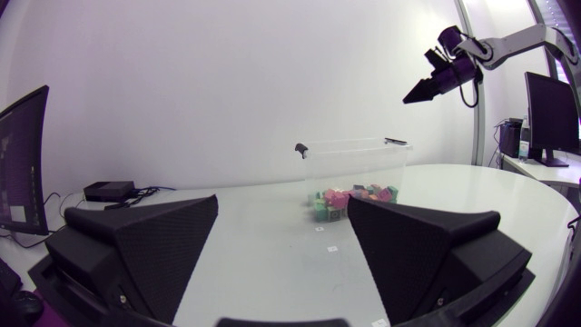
What's the camera depth reading for the spot at pixel (309, 296) (millimeters)? Number only. Answer: 246
Need to know if the spot at pixel (365, 106) is further from the camera than the spot at pixel (333, 178). (yes/no) Answer: yes
I need to know which is nearer the camera, the spot at pixel (333, 62) or the spot at pixel (438, 155). Answer: spot at pixel (333, 62)
How far apart are the spot at pixel (333, 178) and the spot at pixel (309, 296) in real space, point to point (millimeters)? Number only. Answer: 260
Estimate the distance between the camera and the spot at pixel (201, 149). Report lengths in millimeters. Number only. Answer: 761
Give the 3D distance separating the spot at pixel (201, 149) and the spot at pixel (333, 62). Report lengths in millimeters. Number only. Answer: 635
